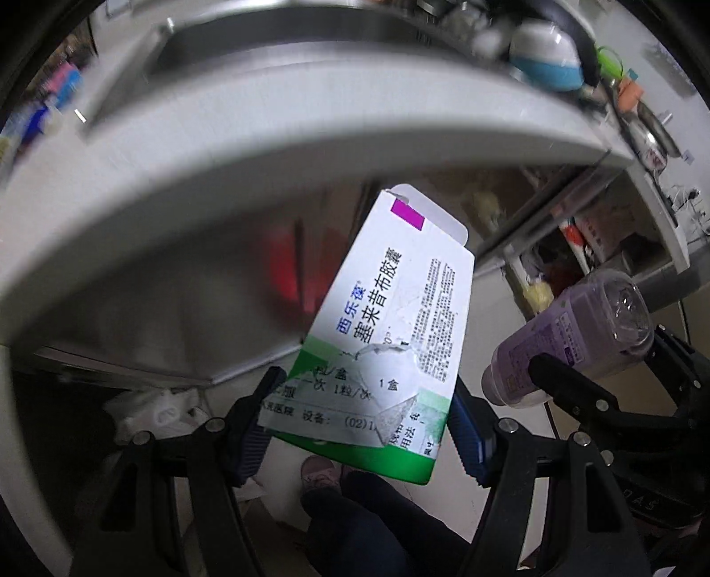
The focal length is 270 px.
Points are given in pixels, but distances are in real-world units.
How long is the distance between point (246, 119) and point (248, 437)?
125mm

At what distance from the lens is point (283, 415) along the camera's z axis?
69mm

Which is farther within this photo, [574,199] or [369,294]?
[574,199]

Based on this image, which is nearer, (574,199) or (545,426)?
(574,199)

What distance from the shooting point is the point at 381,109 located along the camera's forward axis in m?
0.117

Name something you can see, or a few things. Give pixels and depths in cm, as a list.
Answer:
- torn white-and-green medicine box (390, 319): 8.7 cm

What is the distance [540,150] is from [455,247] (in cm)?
18.9

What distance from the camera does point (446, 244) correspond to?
11.1 centimetres

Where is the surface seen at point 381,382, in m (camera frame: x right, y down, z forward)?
(0.008, 0.028, 0.077)

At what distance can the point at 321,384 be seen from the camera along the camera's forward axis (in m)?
0.073

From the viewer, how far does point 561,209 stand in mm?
559

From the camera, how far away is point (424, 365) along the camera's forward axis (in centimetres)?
8.4

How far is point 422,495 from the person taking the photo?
643 mm

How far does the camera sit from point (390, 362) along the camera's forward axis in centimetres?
8.1

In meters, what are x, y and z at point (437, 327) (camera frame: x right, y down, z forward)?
(0.029, 0.013, 0.092)

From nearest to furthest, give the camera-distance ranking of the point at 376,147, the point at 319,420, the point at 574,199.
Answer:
the point at 319,420
the point at 376,147
the point at 574,199

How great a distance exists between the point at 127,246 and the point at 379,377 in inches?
5.39

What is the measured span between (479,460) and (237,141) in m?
0.145
